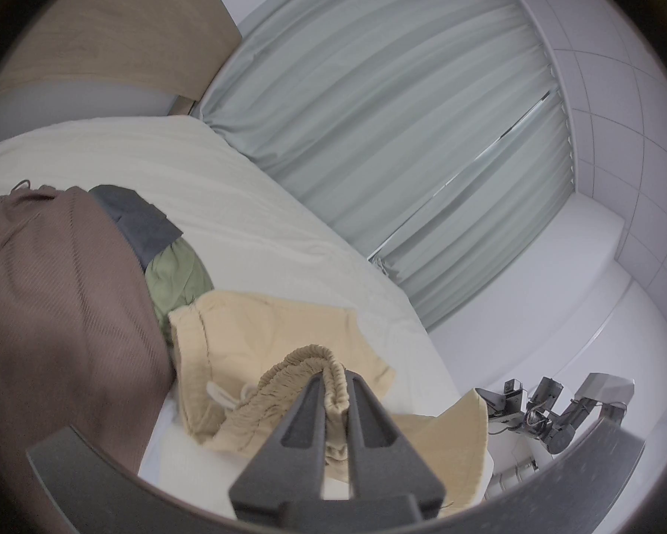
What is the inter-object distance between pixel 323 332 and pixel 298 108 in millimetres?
1052

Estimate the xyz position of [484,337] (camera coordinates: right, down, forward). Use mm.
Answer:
(1596, 724, 1639)

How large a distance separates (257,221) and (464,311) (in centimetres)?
226.8

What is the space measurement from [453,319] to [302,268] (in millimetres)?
2109

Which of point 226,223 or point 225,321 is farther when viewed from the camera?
point 226,223

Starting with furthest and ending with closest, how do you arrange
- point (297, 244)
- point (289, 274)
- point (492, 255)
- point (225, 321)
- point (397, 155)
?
point (492, 255)
point (397, 155)
point (297, 244)
point (289, 274)
point (225, 321)

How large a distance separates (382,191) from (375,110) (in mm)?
476

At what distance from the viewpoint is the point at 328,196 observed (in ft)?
3.72

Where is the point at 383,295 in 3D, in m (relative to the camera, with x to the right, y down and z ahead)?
(0.270, 0.154, 1.020)

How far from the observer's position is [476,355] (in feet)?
5.31

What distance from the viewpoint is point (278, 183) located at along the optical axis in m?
1.03

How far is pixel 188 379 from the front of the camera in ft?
0.42

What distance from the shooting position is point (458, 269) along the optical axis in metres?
1.61

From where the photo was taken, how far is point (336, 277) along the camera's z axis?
68.1cm

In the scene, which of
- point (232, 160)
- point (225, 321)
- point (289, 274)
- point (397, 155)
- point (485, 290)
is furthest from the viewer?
point (485, 290)

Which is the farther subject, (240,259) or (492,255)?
(492,255)

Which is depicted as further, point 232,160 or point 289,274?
point 232,160

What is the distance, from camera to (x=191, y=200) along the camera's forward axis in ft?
1.13

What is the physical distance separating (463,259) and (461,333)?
85.3 centimetres

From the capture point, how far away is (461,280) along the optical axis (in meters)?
1.68

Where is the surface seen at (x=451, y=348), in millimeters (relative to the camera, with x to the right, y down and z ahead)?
(1307, 887, 1828)

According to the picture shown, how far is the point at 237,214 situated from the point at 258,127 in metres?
0.71

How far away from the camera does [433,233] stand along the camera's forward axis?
4.391ft
